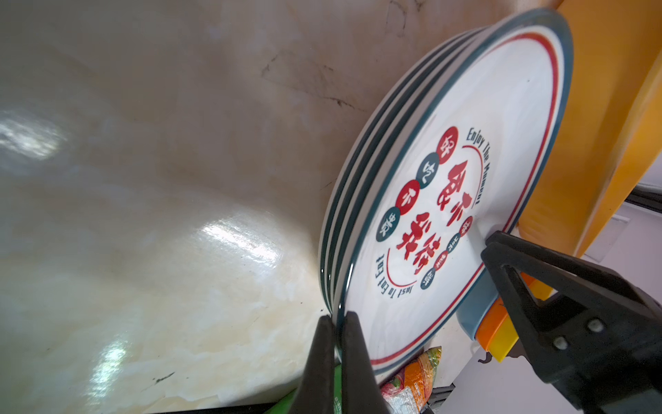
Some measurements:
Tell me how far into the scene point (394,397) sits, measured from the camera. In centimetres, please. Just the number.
31.0
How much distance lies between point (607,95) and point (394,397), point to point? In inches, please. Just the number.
14.3
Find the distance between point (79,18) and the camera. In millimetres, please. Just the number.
60
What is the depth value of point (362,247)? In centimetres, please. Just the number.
8.7
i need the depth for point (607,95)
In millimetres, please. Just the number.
143
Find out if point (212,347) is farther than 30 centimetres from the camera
no
